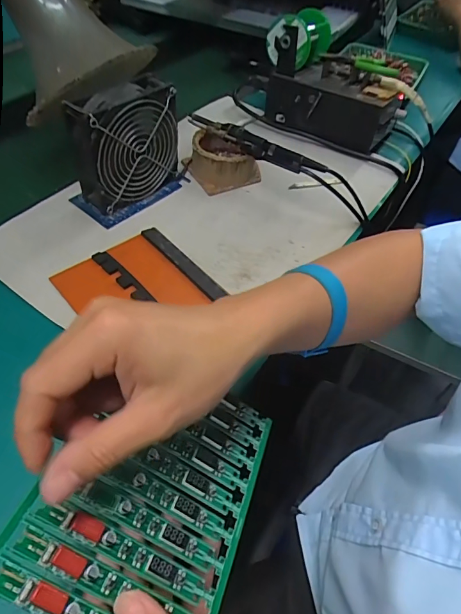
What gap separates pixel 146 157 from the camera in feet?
1.56

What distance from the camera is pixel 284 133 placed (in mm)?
628

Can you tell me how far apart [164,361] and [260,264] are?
272mm

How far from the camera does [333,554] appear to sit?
0.36 m

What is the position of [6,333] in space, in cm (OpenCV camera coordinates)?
(-20.5, 2.4, 38.0)

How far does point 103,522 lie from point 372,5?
1111 millimetres

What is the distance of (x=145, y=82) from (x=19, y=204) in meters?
0.21

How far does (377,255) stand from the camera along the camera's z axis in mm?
349

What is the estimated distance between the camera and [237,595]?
0.52 meters

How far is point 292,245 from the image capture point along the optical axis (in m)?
0.48

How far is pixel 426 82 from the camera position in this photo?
791 mm

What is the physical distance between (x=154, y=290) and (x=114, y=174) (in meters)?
0.14

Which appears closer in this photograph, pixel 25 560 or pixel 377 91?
pixel 25 560

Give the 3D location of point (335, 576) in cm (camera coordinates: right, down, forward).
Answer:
(8.8, 22.6, 34.8)

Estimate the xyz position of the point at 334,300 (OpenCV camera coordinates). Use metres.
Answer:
(0.076, -0.005, 0.303)

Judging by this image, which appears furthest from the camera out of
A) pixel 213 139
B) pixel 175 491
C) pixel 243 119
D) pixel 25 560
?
pixel 243 119

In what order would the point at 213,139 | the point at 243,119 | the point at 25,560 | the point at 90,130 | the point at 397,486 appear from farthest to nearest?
the point at 243,119, the point at 213,139, the point at 90,130, the point at 397,486, the point at 25,560

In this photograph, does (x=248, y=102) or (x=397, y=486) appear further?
(x=248, y=102)

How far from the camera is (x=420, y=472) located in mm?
320

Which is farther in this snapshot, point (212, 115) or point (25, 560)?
point (212, 115)

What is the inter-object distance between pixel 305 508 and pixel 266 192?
398 millimetres

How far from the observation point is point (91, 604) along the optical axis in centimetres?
20.5

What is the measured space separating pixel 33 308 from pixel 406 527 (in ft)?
1.22
